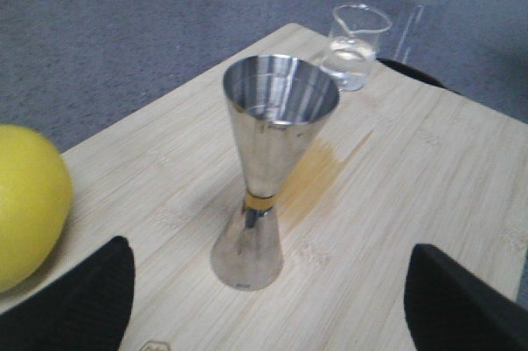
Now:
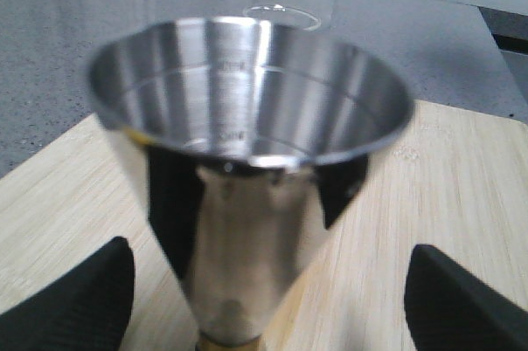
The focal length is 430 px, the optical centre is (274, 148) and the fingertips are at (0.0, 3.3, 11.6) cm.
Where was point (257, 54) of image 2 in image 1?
[289, 71]
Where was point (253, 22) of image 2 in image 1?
[290, 57]
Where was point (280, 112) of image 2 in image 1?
[294, 97]
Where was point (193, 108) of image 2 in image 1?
[259, 91]
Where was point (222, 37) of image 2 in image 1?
[275, 62]
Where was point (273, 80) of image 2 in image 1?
[294, 83]
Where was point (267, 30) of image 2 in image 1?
[294, 62]
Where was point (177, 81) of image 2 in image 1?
[254, 79]
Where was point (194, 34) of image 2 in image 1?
[264, 60]
